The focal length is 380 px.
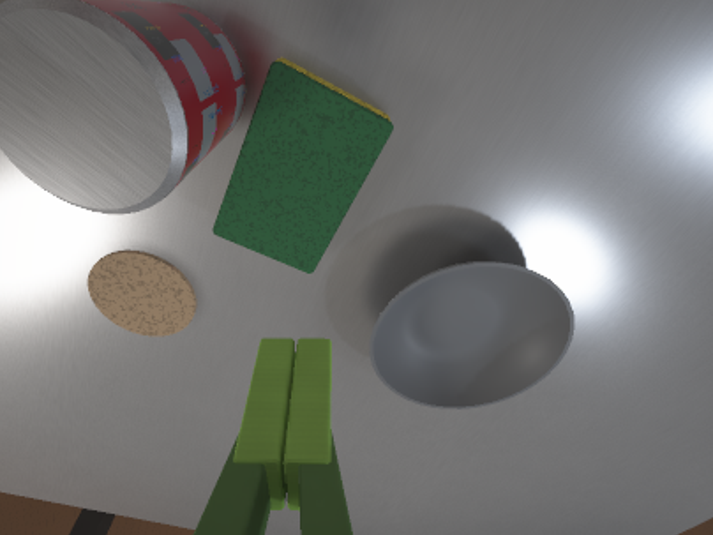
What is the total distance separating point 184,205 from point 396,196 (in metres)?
0.149

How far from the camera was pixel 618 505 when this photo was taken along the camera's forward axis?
0.507 m

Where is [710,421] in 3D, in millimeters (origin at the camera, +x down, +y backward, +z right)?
(156, -413, 357)

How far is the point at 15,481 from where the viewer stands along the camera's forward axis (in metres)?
0.455

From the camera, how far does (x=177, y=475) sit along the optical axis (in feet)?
1.489

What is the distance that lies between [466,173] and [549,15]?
9.1 cm

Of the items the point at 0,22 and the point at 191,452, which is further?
the point at 191,452

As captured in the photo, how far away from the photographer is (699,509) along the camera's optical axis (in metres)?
0.514

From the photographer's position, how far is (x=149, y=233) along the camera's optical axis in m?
0.274

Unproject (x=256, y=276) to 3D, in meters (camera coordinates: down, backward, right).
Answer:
(0.007, -0.298, -0.080)

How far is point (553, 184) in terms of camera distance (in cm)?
26.6

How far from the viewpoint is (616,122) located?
9.69 inches

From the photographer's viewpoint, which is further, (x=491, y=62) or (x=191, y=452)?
(x=191, y=452)

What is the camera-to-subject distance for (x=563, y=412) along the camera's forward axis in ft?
1.312

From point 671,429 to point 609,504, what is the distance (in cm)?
15.6

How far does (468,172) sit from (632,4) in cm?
11.3
